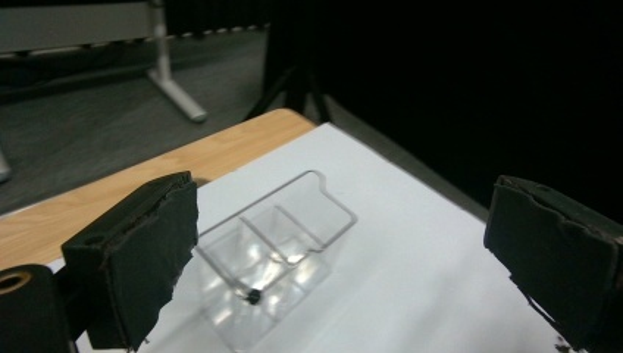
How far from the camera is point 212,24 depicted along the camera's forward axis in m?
2.192

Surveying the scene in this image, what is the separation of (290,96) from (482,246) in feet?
3.967

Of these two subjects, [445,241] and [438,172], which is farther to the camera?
[438,172]

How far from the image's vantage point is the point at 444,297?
34.4 centimetres

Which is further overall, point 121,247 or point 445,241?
point 445,241

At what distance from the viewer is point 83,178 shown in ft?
3.732

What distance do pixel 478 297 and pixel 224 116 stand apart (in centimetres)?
143.9

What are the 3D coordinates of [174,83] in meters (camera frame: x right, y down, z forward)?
(-0.739, -0.504, 1.708)

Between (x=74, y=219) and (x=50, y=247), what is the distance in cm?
3.7

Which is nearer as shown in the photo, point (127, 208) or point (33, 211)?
point (127, 208)

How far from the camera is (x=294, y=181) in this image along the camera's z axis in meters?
0.282

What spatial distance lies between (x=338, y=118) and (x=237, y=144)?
1.242 meters

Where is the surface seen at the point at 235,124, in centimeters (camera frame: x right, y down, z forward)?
(-37.0, -25.7, 155.9)

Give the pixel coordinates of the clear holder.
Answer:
(275,250)

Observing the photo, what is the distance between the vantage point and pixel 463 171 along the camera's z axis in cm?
134.4

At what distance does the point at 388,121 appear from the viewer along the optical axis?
57.55 inches

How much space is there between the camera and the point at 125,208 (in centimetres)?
7.2

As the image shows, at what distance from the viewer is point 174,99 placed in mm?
1538
